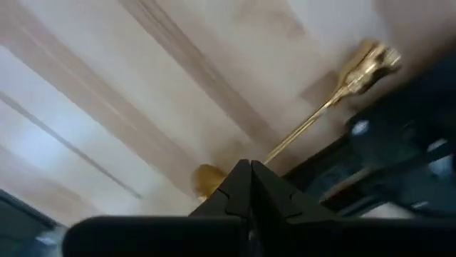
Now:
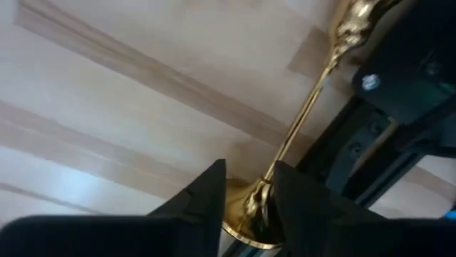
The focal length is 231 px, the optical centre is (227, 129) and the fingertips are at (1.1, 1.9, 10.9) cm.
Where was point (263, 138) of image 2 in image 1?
[258, 143]
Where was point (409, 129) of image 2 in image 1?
[374, 175]
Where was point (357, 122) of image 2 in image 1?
[338, 158]
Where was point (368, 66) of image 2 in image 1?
[362, 115]
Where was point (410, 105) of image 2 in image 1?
[383, 157]
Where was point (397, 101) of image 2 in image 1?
[374, 150]
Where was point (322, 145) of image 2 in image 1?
[305, 167]
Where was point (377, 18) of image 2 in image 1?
[378, 78]
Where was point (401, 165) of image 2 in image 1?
[366, 203]
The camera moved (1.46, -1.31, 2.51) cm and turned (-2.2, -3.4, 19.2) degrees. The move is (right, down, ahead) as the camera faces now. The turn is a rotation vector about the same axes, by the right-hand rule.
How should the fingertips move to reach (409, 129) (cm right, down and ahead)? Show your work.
Match in image 1: (374, 175)
Lens distortion: small
Corrected for the turn = (374, 175) rotated by (2.2, 3.4, -19.2) degrees = (399, 113)
Disparity in y = 113 - 129 = -16 px
Pixels from centre = 113 - 129 = -16 px
Depth = (focal length * move down - pixels from centre * move ahead) / disparity = (231 * (-1.31) - (-16) * 2.51) / (-16) = (-302.61 - (-40.16)) / (-16) = -262.45 / (-16) = 16.4 cm
Right of the camera ≈ 13.1 cm
Down from the camera ≈ 0.0 cm
Offset = (right, down, depth) - fingertips = (13.1, 0.0, 16.4) - (1.1, 1.9, 10.9) = (12.0, -1.9, 5.5) cm
Is that point where the fingertips would close? no
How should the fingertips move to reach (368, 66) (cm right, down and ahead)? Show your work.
Match in image 1: (362, 115)
Lens distortion: small
Corrected for the turn = (362, 115) rotated by (2.2, 3.4, -19.2) degrees = (367, 58)
Disparity in y = 58 - 66 = -8 px, too small to triangulate
Estimated depth ≈ 14.1 cm
Right of the camera = (x - centre x) * depth / focal length = (368 - 227) * 14.1 / 231 = 8.6 cm
Down from the camera = (y - centre y) * depth / focal length = (66 - 129) * 14.1 / 231 = -3.8 cm
Offset = (right, down, depth) - fingertips = (8.6, -3.8, 14.1) - (1.1, 1.9, 10.9) = (7.5, -5.7, 3.2) cm
Is that point where the fingertips would close? no
